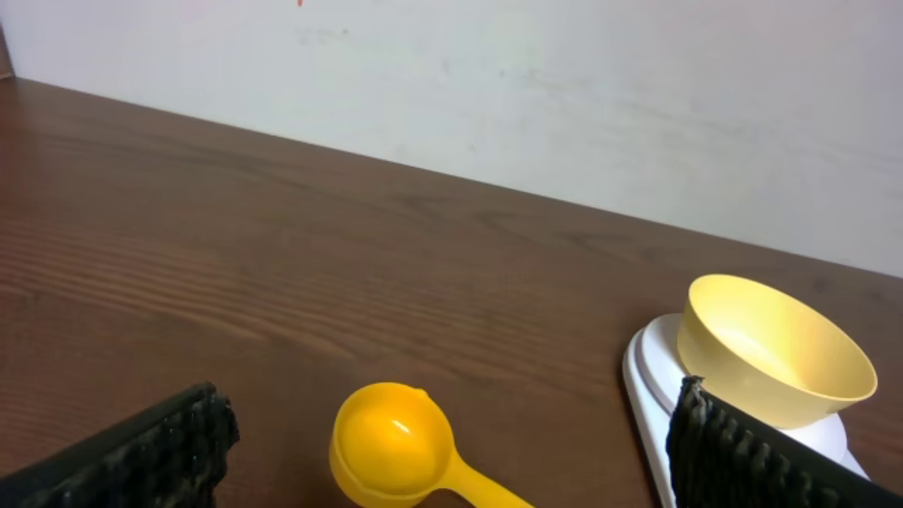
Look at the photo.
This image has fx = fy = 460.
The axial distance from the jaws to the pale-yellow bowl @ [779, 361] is 7.9 inches.
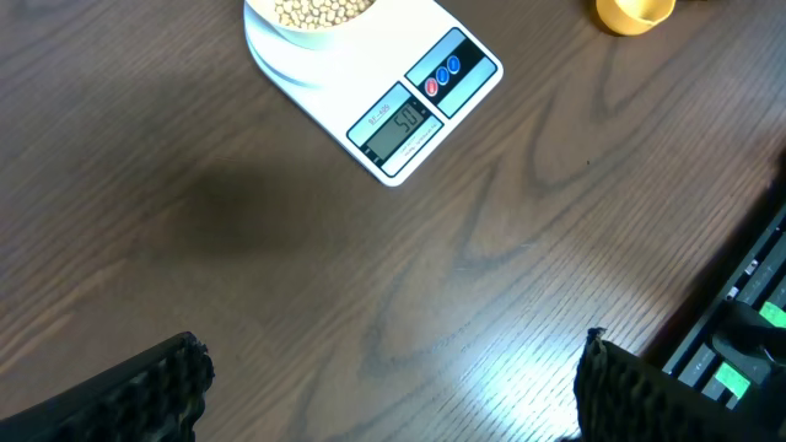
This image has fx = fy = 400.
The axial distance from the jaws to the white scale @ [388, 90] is 11.3 inches.
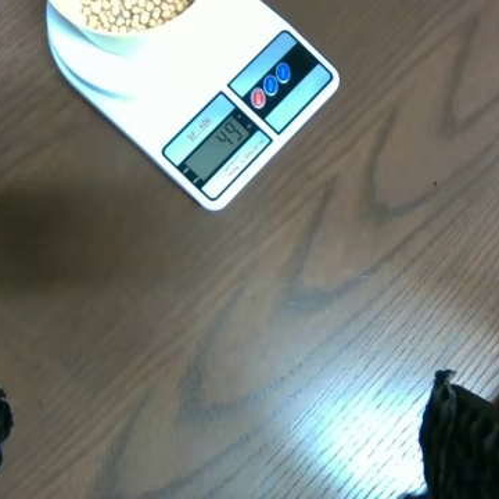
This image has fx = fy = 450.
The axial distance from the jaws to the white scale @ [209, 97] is 11.3 inches.
